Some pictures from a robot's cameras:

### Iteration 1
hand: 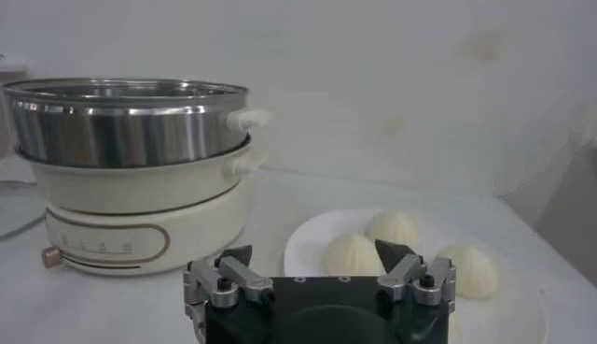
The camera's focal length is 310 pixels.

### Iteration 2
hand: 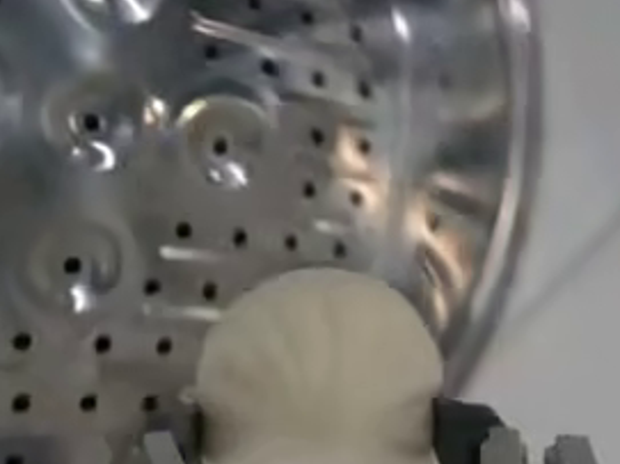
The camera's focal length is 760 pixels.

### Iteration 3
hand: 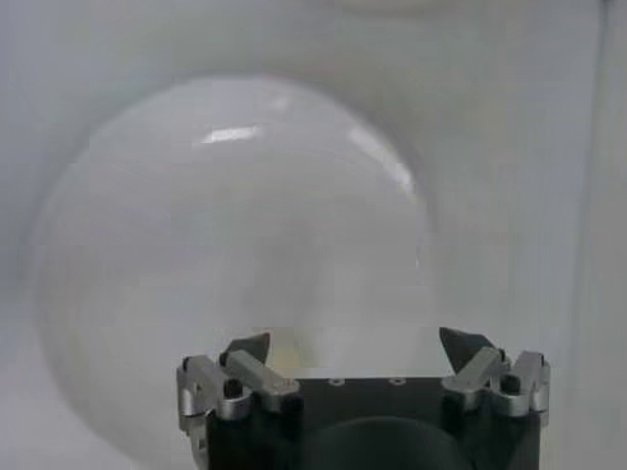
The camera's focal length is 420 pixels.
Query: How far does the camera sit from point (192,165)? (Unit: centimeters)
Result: 33.1cm.
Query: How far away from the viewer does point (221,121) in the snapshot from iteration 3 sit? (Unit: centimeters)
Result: 32.9cm.
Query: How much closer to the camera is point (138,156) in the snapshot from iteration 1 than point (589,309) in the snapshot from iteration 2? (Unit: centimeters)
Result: 25.0cm.
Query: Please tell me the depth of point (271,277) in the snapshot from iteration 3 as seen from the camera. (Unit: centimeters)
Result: 35.3cm.
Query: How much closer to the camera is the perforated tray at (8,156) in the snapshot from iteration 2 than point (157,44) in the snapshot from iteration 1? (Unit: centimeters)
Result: 49.3cm.
